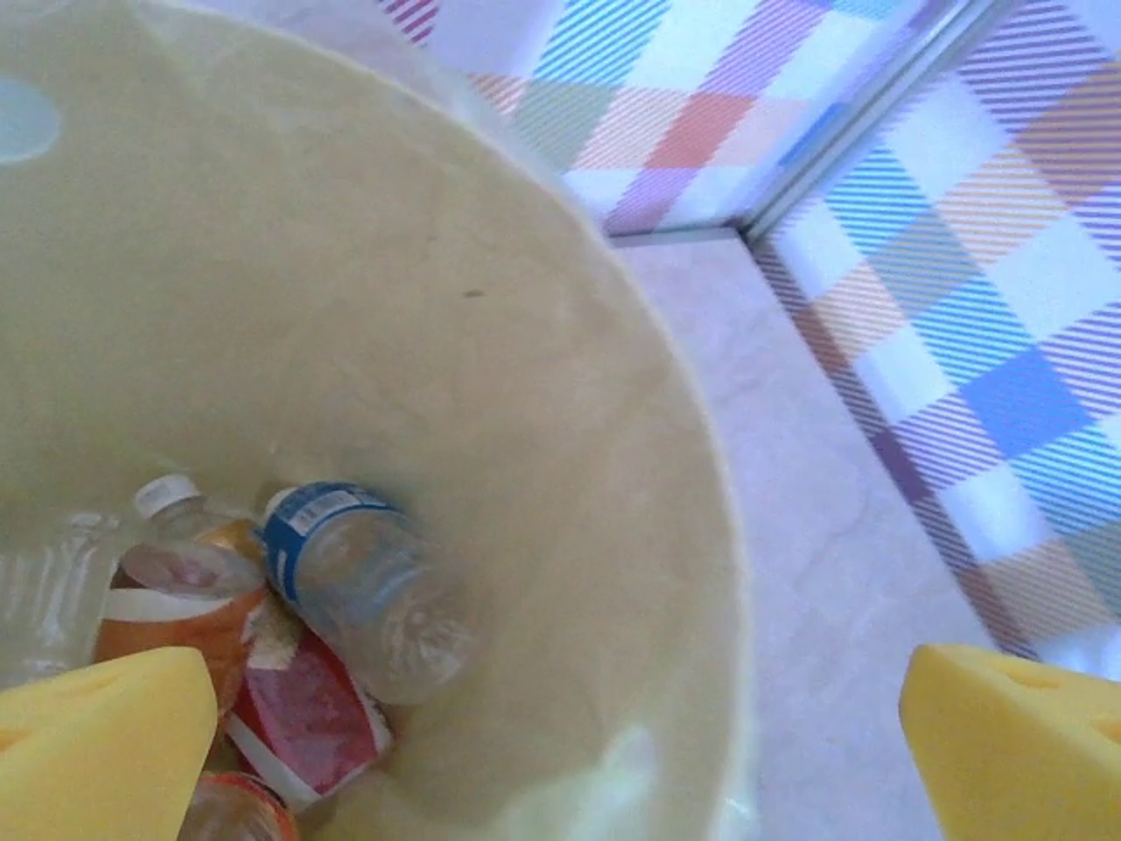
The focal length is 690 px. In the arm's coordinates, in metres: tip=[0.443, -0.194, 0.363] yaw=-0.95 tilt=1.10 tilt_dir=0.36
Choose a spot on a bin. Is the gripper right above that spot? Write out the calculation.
Bin: pixel (274, 272)
Spot straight below the gripper: (266, 821)
Error right in the picture ~ -0.054 m
Error up in the picture ~ 0.162 m
Picture right, in the arm's axes = (cos(yaw), sin(yaw)) = (cos(-0.95), sin(-0.95)) = (0.582, -0.813)
Picture up, in the arm's axes = (-sin(yaw), cos(yaw)) = (0.813, 0.582)
Move = error right * picture right + error up * picture up = -0.054 * (0.582, -0.813) + 0.162 * (0.813, 0.582) = (0.100, 0.138) m
New position = tip + move = (0.443, -0.194) + (0.100, 0.138) = (0.543, -0.056) m
Length of the move = sqrt(0.100**2 + 0.138**2) = 0.170 m
Lined up (within 0.02 m)? 0.170 >= 0.02, so no
